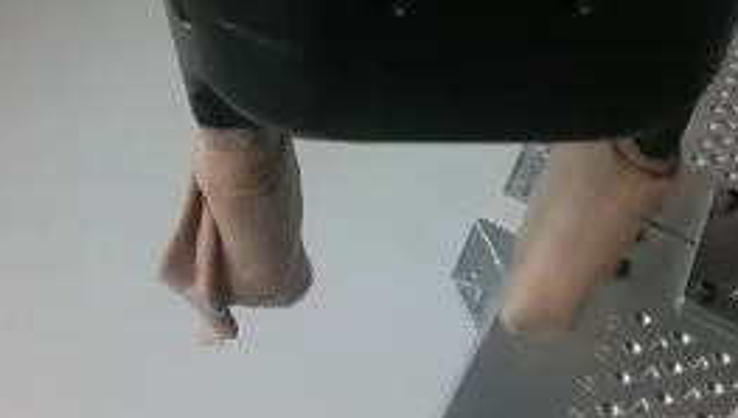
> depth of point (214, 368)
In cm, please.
35.1 cm
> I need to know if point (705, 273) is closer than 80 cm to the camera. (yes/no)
Yes
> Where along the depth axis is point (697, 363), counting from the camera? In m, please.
0.405 m
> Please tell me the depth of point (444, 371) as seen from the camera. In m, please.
0.372 m
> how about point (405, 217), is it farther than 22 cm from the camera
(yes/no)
Yes
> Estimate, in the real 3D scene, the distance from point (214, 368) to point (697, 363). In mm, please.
226 mm
